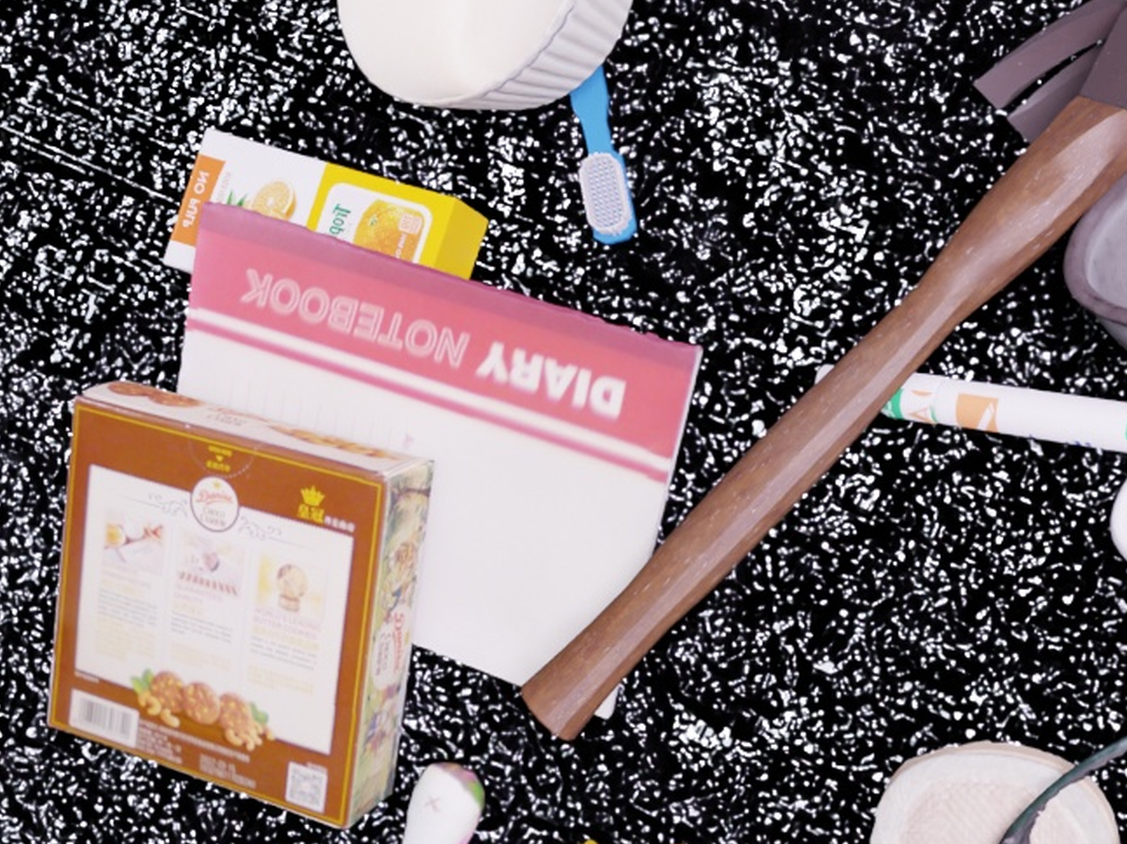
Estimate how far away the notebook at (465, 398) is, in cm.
62.0
